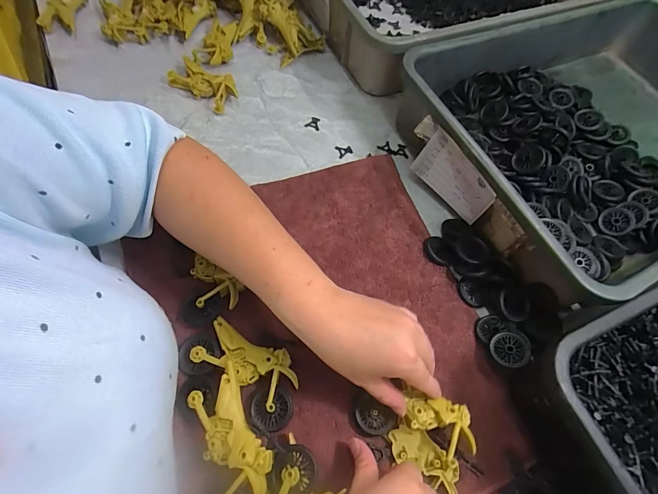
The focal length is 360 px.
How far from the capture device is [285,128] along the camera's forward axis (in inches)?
19.91

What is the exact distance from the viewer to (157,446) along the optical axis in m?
0.265

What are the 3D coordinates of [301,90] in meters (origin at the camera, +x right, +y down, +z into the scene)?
(-0.043, -0.239, 0.553)

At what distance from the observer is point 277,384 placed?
0.335m

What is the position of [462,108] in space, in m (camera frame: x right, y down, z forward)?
(0.193, -0.201, 0.524)

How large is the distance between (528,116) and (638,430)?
15.57 inches

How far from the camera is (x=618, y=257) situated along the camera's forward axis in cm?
44.1

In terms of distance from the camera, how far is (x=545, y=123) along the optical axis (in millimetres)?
496

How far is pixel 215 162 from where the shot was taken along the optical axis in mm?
322

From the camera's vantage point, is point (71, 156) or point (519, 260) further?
point (519, 260)

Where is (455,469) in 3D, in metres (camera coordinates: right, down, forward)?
(0.111, 0.195, 0.316)

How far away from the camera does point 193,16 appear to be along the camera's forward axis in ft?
1.895

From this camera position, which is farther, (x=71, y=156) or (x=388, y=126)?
(x=388, y=126)

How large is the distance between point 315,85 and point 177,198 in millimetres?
348

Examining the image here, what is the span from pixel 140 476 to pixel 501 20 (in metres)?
0.646

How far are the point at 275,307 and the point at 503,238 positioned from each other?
27.4 cm

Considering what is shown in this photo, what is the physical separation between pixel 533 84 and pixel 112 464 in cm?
66.0

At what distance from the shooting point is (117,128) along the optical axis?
27.8cm

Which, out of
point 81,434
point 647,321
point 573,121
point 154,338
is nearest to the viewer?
point 81,434

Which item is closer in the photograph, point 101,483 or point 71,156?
point 101,483

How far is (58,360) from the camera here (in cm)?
20.6

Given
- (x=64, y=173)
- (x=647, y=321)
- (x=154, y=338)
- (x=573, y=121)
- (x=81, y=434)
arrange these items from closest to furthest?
(x=81, y=434) → (x=64, y=173) → (x=154, y=338) → (x=647, y=321) → (x=573, y=121)

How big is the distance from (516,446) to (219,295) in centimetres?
32.0
